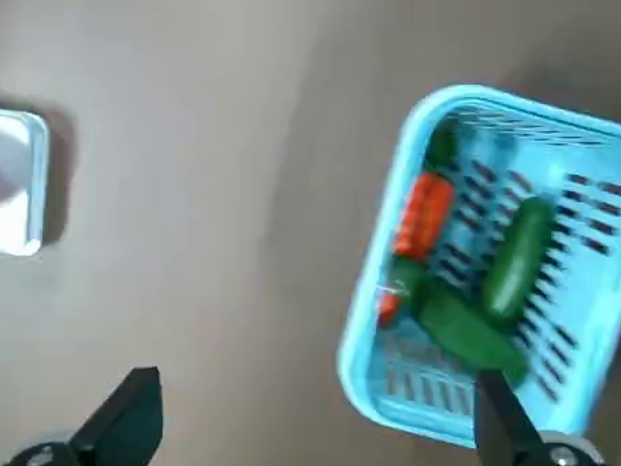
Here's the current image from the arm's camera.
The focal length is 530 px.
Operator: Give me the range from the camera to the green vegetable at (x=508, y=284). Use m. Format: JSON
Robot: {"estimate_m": 0.515}
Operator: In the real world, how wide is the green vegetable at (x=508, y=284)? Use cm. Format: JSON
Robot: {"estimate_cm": 4.2}
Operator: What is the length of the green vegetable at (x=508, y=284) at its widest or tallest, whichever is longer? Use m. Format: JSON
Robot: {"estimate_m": 0.131}
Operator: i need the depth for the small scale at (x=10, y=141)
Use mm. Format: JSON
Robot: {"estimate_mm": 517}
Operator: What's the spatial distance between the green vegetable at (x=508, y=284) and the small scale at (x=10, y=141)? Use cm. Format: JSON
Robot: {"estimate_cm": 50.8}
